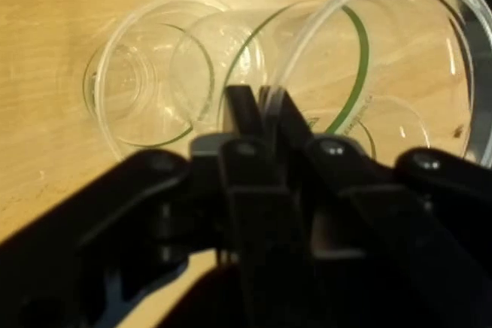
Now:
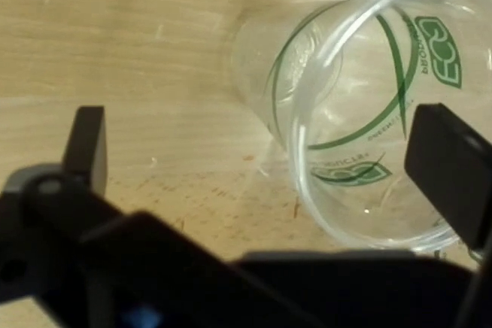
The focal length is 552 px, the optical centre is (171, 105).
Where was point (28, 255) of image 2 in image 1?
on the gripper
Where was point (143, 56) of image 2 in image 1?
[5, 94]
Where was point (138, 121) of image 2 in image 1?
[19, 146]
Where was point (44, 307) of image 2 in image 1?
on the gripper
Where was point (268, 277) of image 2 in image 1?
on the gripper
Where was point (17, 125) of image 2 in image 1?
out of view
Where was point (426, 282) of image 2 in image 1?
on the gripper
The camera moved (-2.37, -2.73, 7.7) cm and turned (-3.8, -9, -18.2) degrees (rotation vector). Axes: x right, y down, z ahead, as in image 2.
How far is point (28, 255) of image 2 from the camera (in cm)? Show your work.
In image 1: it moves with the camera, so can't triangulate
Depth ≈ 11.3 cm
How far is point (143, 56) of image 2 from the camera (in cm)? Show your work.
In image 1: (5, 94)
Lens distortion: small
With the camera's turn undone = (5, 94) rotated by (3.8, 9, 18.2) degrees = (111, 22)
Shift in y = 22 − 56 = -34 px
Pixels from centre = 22 − 105 = -83 px
Depth = (focal length × move down − pixels from centre × move ahead) / shift = (552 × (-2.73) − (-83) × 7.7) / (-34) = (-1506.96 − (-639.1)) / (-34) = -867.86 / (-34) = 25.5 cm
